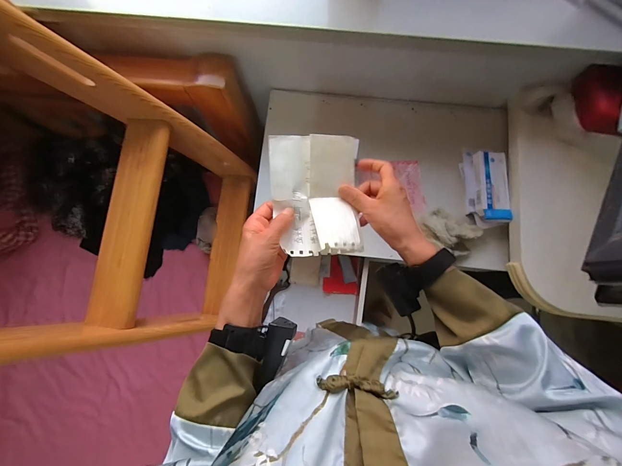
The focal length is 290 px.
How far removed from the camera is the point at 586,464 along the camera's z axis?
196 mm

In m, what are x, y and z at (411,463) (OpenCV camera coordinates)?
(0.079, 0.182, 0.227)

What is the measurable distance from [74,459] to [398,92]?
141.4 centimetres

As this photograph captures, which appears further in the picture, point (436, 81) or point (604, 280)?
point (436, 81)

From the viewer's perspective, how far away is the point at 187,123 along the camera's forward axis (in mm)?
531

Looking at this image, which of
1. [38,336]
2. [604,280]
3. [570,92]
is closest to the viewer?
[38,336]

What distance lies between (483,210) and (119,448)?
1241 mm

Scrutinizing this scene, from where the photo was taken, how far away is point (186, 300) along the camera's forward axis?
3.047 feet

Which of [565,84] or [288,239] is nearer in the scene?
[288,239]

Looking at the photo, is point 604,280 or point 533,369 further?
point 604,280

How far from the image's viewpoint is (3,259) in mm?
902

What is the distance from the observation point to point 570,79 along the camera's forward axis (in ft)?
1.891

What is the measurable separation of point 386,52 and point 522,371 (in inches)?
25.40

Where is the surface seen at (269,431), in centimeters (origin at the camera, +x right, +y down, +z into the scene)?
(-3.3, 15.6, 22.5)

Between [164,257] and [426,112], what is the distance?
87.0 cm

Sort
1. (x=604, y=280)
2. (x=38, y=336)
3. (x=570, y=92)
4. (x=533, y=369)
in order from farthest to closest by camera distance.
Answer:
(x=570, y=92)
(x=604, y=280)
(x=38, y=336)
(x=533, y=369)

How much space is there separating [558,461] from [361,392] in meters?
0.149

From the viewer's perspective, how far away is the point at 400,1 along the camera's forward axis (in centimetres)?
62.5

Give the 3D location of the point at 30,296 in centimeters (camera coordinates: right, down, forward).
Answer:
(-86.8, 19.5, 88.9)

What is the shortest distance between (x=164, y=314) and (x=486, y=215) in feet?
3.101

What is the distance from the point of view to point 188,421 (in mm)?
301

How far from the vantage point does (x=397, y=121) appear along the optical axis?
73.1 cm

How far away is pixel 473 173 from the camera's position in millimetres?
638
